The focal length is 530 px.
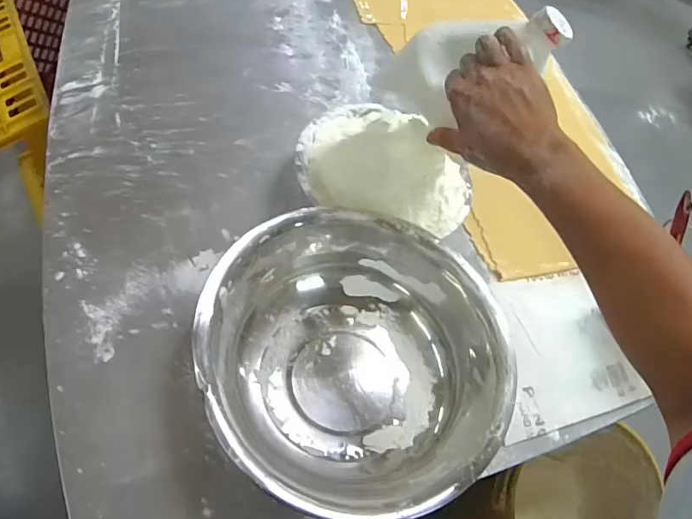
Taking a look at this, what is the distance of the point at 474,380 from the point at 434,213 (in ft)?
0.782

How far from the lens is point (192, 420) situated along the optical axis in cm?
58.6

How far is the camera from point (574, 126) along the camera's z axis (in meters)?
1.004

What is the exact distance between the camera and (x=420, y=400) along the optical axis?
646 millimetres

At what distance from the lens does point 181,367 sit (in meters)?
0.620

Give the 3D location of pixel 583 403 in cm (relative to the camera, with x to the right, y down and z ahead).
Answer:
(34.0, 20.4, 68.7)

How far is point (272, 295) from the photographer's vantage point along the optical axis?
2.113 ft

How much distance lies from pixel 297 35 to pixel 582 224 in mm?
782

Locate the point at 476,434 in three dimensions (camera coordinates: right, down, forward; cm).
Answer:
(14.2, 19.2, 54.7)

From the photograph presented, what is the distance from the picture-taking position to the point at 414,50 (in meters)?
0.519

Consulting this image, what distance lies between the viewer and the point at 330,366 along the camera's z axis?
654 mm

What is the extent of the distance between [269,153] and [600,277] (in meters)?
0.565

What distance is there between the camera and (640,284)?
1.101ft

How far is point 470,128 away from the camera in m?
0.447

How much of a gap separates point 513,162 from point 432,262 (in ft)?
0.776

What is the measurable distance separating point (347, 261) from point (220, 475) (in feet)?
1.031

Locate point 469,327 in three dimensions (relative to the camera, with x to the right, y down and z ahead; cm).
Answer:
(14.9, 8.2, 62.7)
